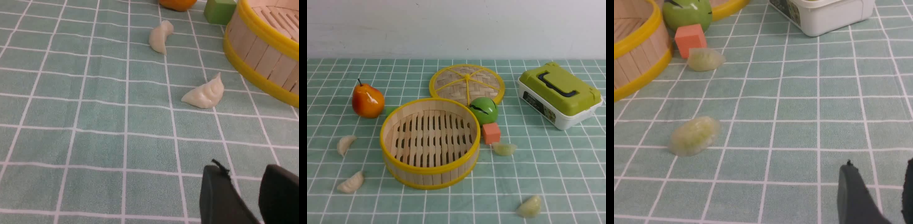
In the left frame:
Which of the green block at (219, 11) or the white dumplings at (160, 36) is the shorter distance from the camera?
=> white dumplings
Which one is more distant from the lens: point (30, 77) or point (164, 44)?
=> point (164, 44)
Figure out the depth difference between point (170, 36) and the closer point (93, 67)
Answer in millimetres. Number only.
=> 79
